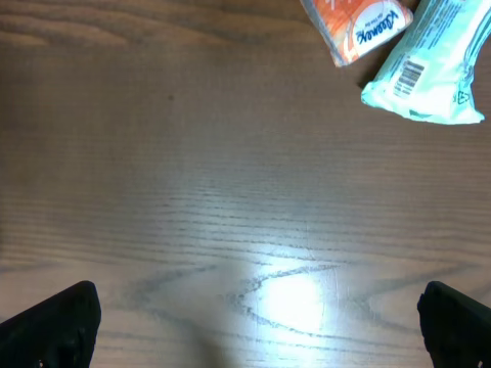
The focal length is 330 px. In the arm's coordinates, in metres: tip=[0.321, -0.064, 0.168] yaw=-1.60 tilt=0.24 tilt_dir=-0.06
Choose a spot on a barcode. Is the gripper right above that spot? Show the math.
Barcode: pixel (411, 73)
Spot straight below the gripper: (253, 179)
Error right in the picture: about 0.103 m
Error up in the picture: about 0.080 m
Picture right, in the arm's axes = (cos(yaw), sin(yaw)) = (cos(-1.60), sin(-1.60)) = (-0.029, -1.000)
Picture up, in the arm's axes = (-sin(yaw), cos(yaw)) = (1.000, -0.029)
Move = error right * picture right + error up * picture up = 0.103 * (-0.029, -1.000) + 0.080 * (1.000, -0.029) = (0.077, -0.105) m
Goal = tip + move = (0.321, -0.064) + (0.077, -0.105) = (0.398, -0.169) m
Distance to move = sqrt(0.077^2 + (-0.105)^2) = 0.130 m
Lined up (within 0.02 m)? 0.130 >= 0.02, so no
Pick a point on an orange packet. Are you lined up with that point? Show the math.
Orange packet: pixel (357, 24)
Spot straight below the gripper: (253, 179)
Error right in the picture: about 0.064 m
Error up in the picture: about 0.109 m
Picture right, in the arm's axes = (cos(yaw), sin(yaw)) = (cos(-1.60), sin(-1.60)) = (-0.029, -1.000)
Picture up, in the arm's axes = (-sin(yaw), cos(yaw)) = (1.000, -0.029)
Move = error right * picture right + error up * picture up = 0.064 * (-0.029, -1.000) + 0.109 * (1.000, -0.029) = (0.107, -0.067) m
Goal = tip + move = (0.321, -0.064) + (0.107, -0.067) = (0.428, -0.131) m
Distance to move = sqrt(0.107^2 + (-0.067)^2) = 0.126 m
Lined up (within 0.02 m)? 0.126 >= 0.02, so no
